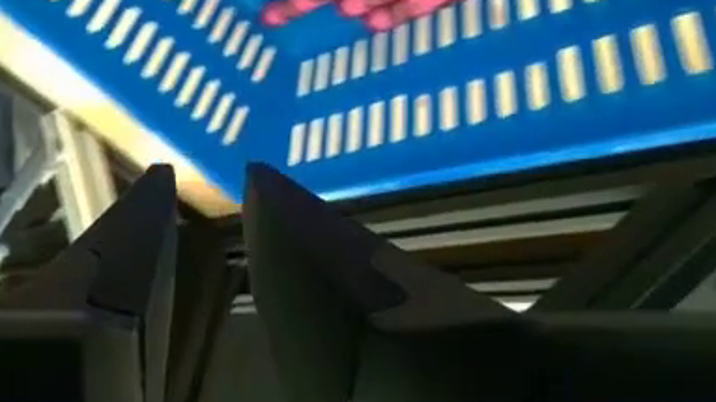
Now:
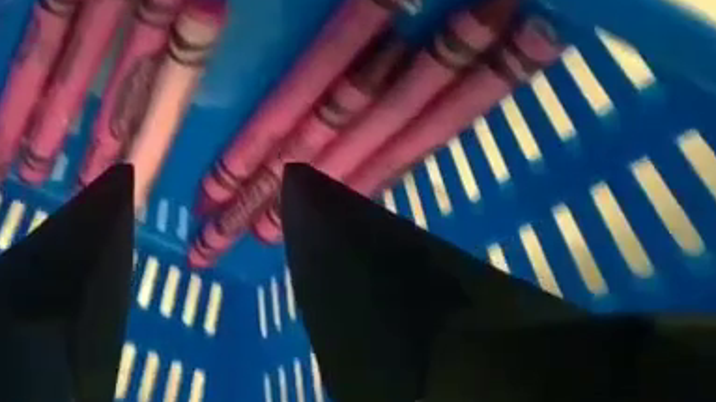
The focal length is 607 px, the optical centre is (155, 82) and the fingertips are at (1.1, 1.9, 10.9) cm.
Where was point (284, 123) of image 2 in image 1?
out of view
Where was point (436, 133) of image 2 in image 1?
out of view
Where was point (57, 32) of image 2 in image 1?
out of view
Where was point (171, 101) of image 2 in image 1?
out of view
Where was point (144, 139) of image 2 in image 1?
out of view
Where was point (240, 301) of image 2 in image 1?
[286, 67]
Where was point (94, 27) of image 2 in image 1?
out of view
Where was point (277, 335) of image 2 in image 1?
[318, 96]
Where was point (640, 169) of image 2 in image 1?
out of view
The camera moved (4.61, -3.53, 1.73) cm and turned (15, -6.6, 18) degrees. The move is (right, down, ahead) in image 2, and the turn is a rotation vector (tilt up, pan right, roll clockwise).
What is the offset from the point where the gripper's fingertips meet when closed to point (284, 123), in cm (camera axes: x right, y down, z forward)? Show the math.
Same point in image 1: out of view, so can't triangulate
Estimated depth: about 13.0 cm
Right of the camera = (x - centre x) * depth / focal length = (284 - 155) * 13.0 / 607 = 2.8 cm
Down from the camera = (y - centre y) * depth / focal length = (123 - 82) * 13.0 / 607 = 0.9 cm
From the fingertips = (right, down, depth) - fingertips = (2.8, 0.9, 13.0) - (1.1, 1.9, 10.9) = (1.7, -1.0, 2.1) cm
Between the fingers? no
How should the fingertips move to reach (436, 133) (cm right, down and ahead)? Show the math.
Same point in image 1: out of view, so can't triangulate
Estimated depth: about 12.2 cm
Right of the camera = (x - centre x) * depth / focal length = (436 - 155) * 12.2 / 607 = 5.6 cm
Down from the camera = (y - centre y) * depth / focal length = (133 - 82) * 12.2 / 607 = 1.0 cm
From the fingertips = (right, down, depth) - fingertips = (5.6, 1.0, 12.2) - (1.1, 1.9, 10.9) = (4.5, -0.9, 1.3) cm
Between the fingers? maybe
